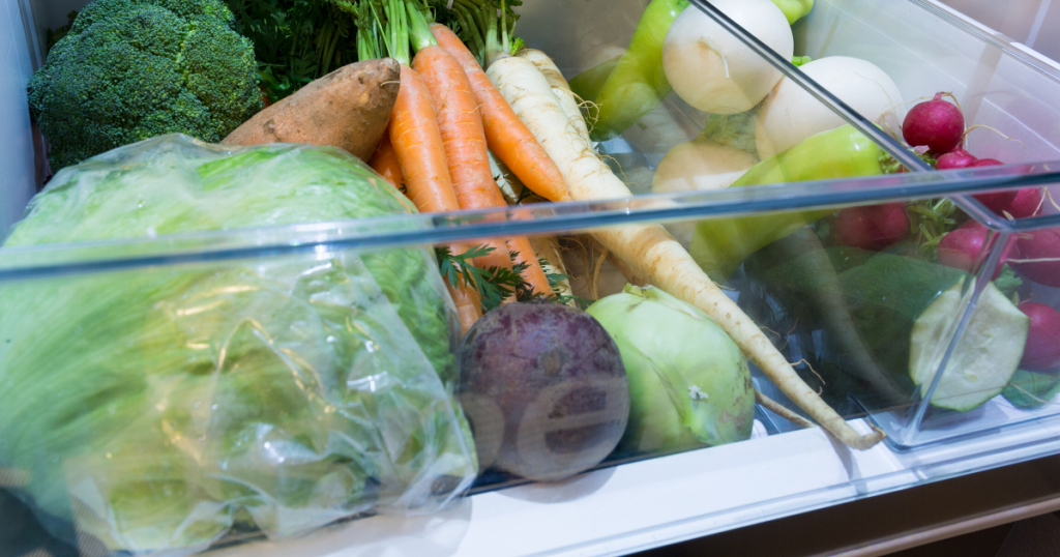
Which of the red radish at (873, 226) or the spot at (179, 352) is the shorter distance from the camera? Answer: Comparing how far the red radish at (873, 226) and the spot at (179, 352) are from the camera, the nearer is the spot at (179, 352).
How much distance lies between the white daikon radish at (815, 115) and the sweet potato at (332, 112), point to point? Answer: A straight line from the white daikon radish at (815, 115) to the sweet potato at (332, 112) would be 0.292 meters long.
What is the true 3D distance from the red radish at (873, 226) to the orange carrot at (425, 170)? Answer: The distance of the red radish at (873, 226) from the orange carrot at (425, 170) is about 0.259 meters.
